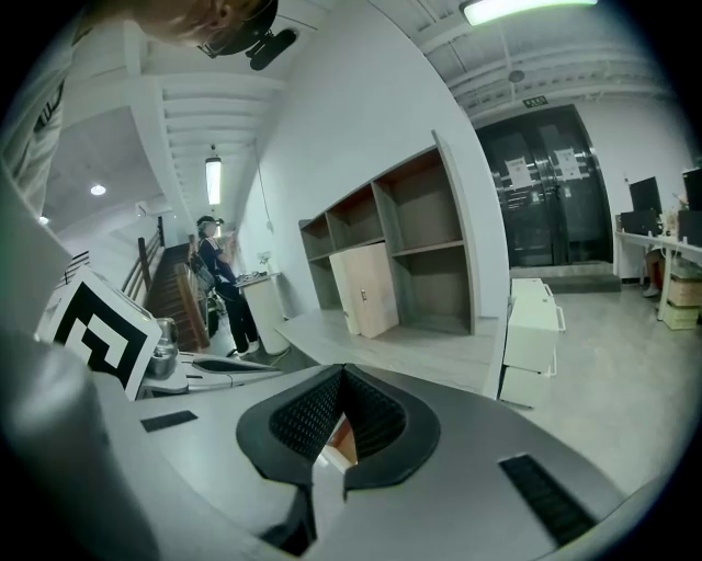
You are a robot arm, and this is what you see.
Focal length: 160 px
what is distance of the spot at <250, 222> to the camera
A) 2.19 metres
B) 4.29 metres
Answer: A
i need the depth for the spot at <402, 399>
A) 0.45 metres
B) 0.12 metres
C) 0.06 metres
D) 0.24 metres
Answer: C
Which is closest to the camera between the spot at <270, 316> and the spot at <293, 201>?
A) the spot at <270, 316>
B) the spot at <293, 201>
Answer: B
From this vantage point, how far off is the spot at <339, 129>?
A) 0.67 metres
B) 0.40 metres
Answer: A
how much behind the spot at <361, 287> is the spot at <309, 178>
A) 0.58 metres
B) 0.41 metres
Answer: B
